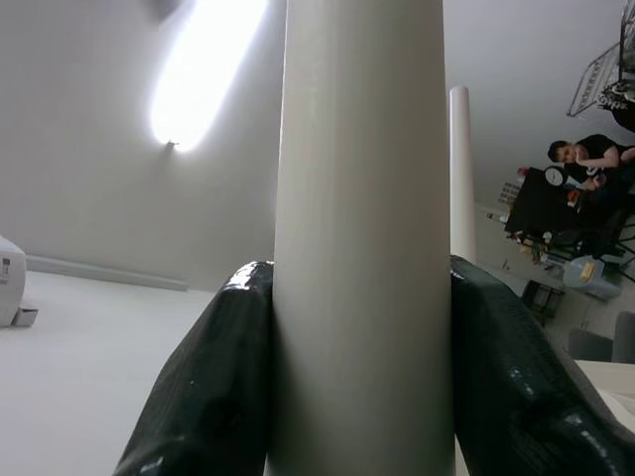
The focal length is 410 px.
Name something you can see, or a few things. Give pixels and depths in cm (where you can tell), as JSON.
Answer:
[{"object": "top leg", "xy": [362, 238], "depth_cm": 6.8}, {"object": "person", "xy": [584, 160]}]

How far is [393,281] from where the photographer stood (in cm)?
6.8

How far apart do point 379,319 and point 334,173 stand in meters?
0.026

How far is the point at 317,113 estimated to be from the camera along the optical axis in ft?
0.237

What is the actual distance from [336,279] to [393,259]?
0.010 m

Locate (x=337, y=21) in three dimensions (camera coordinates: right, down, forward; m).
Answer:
(0.003, -0.039, 0.072)

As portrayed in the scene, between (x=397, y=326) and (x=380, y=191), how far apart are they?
2.3 cm

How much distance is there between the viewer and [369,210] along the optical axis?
68 mm

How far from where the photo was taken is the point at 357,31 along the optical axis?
0.231ft

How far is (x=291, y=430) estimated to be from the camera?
0.068 meters

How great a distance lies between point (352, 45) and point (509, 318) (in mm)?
53

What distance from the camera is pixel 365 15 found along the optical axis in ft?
0.232

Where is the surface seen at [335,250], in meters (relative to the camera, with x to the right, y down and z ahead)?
(0.002, 0.002, 0.069)

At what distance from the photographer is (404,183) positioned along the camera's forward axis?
0.069m

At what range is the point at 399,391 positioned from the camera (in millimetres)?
67
